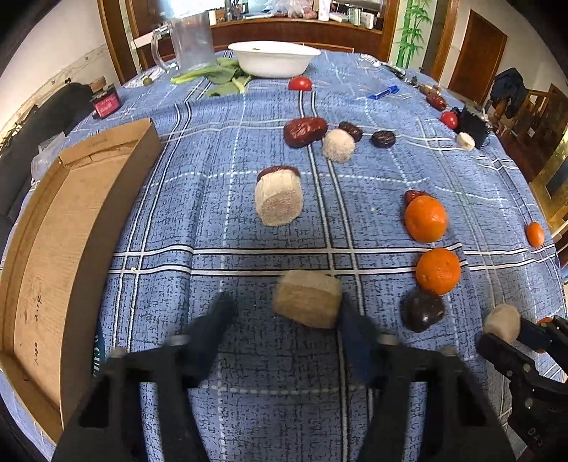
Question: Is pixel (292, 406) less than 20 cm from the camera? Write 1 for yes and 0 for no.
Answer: 1

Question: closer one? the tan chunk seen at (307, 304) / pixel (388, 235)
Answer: tan chunk seen at (307, 304)

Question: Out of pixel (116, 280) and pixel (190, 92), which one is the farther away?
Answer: pixel (190, 92)

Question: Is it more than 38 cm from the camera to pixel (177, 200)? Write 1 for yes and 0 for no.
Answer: 0

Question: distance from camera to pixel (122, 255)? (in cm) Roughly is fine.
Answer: 14

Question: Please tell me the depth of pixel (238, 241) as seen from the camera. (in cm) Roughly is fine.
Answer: 14

